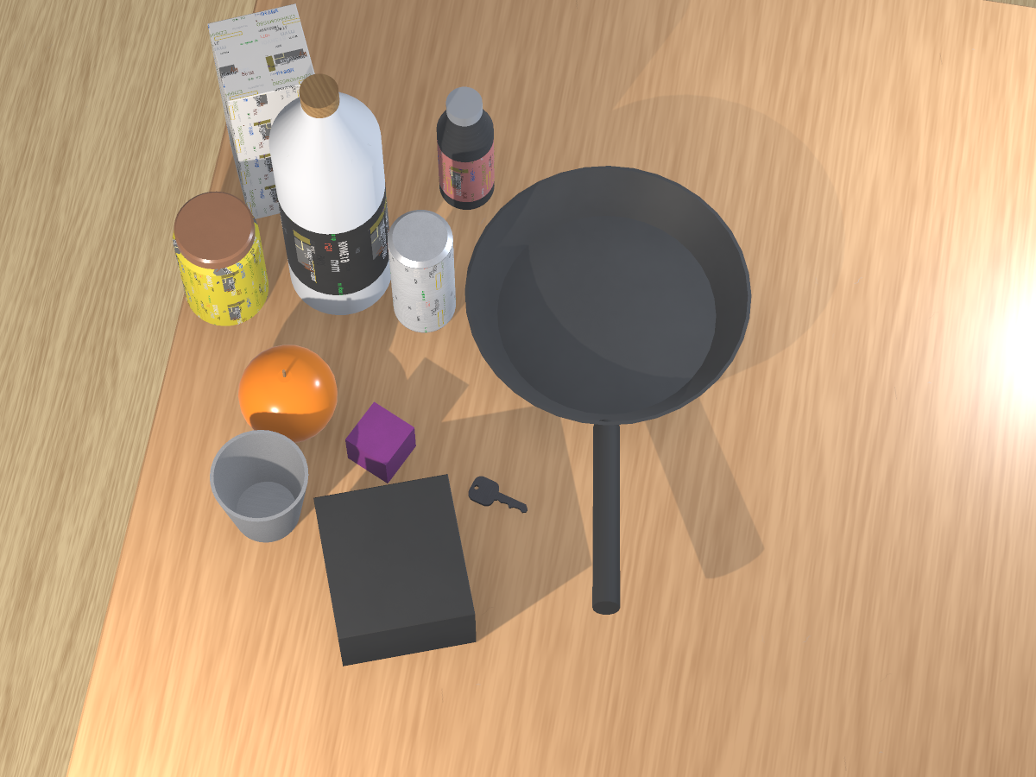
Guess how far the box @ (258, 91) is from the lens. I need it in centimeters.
~233 cm
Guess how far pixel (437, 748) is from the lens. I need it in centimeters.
~233 cm
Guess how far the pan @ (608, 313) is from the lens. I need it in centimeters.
~248 cm
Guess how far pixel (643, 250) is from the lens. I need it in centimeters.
~250 cm
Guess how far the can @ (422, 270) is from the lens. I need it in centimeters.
~236 cm
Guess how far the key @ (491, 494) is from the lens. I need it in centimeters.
~241 cm
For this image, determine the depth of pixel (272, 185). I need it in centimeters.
~247 cm
